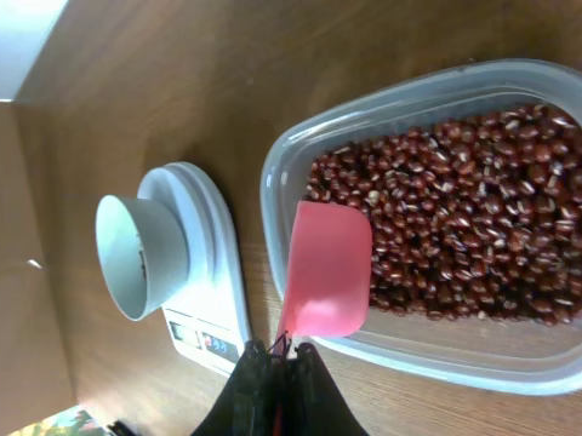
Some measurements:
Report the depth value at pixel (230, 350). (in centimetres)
37.9 centimetres
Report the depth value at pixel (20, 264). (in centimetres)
98.7 centimetres
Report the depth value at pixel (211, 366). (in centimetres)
42.5 centimetres
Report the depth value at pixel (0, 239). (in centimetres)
96.0 centimetres
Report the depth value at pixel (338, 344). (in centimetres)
20.0 centimetres
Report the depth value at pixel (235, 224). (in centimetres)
37.1 centimetres
